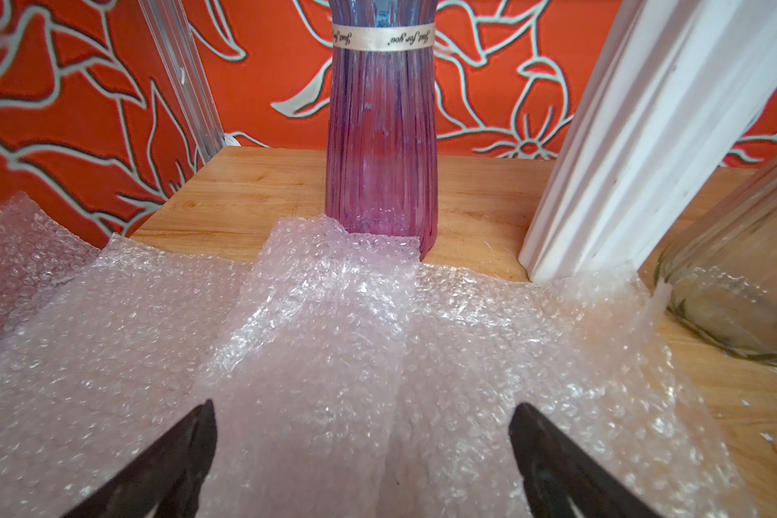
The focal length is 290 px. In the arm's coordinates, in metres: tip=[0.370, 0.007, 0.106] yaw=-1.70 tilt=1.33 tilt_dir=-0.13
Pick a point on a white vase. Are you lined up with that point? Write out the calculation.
White vase: at (638, 135)
Going straight down, the gripper lands at: (368, 483)
Gap right in the image ≈ 0.153 m
Gap up in the image ≈ 0.122 m
Image right, in the arm's axes = (cos(yaw), sin(yaw)) = (cos(-1.70), sin(-1.70)) = (-0.129, -0.992)
Image up, in the arm's axes = (-sin(yaw), cos(yaw)) = (0.992, -0.129)
Move = gap right * image right + gap up * image up = 0.153 * (-0.129, -0.992) + 0.122 * (0.992, -0.129) = (0.101, -0.168) m
New position = tip + move = (0.370, 0.007) + (0.101, -0.168) = (0.471, -0.161) m
Length of the move = sqrt(0.101^2 + (-0.168)^2) = 0.196 m
Lined up (within 0.02 m)? 0.196 >= 0.02, so no
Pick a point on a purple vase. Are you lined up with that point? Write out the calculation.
Purple vase: at (380, 135)
Going straight down, the gripper lands at: (368, 483)
Gap right in the image ≈ 0.011 m
Gap up in the image ≈ 0.154 m
Image right, in the arm's axes = (cos(yaw), sin(yaw)) = (cos(-1.70), sin(-1.70)) = (-0.129, -0.992)
Image up, in the arm's axes = (-sin(yaw), cos(yaw)) = (0.992, -0.129)
Move = gap right * image right + gap up * image up = 0.011 * (-0.129, -0.992) + 0.154 * (0.992, -0.129) = (0.151, -0.031) m
New position = tip + move = (0.370, 0.007) + (0.151, -0.031) = (0.521, -0.024) m
Length of the move = sqrt(0.151^2 + (-0.031)^2) = 0.154 m
Lined up (within 0.02 m)? 0.154 >= 0.02, so no
